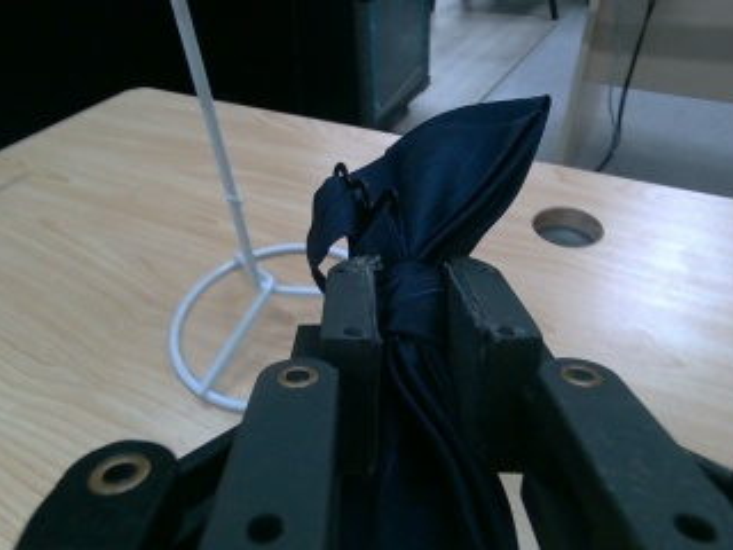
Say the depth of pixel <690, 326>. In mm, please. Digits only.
282
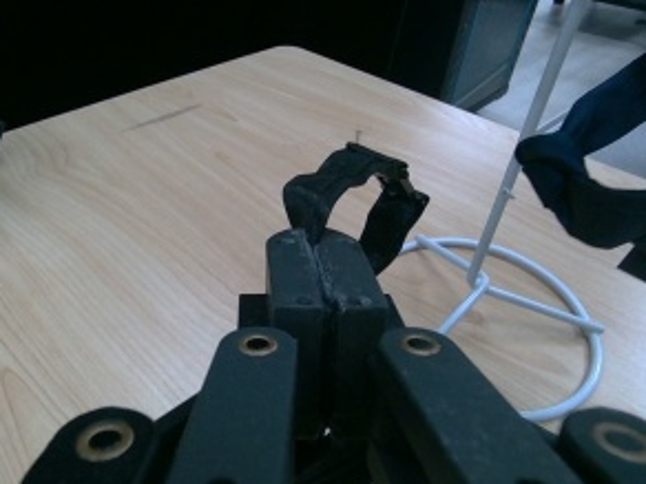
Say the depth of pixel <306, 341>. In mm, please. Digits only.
83
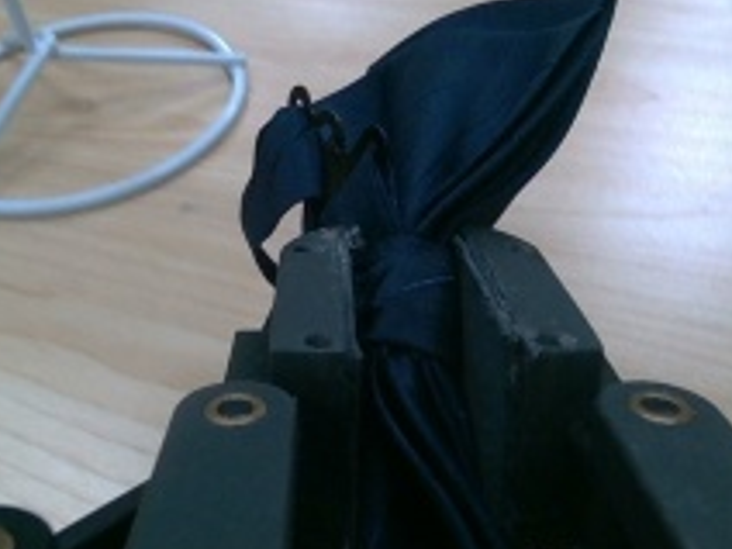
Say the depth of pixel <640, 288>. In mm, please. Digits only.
219
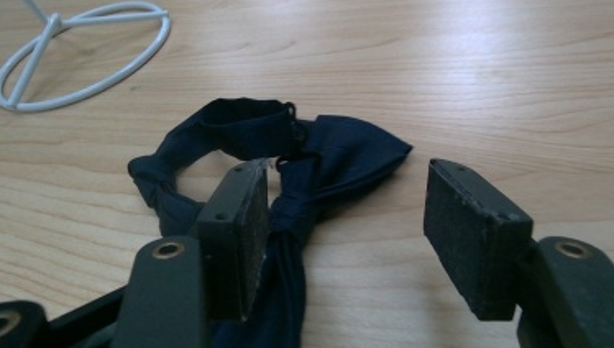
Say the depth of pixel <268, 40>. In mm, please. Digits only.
234
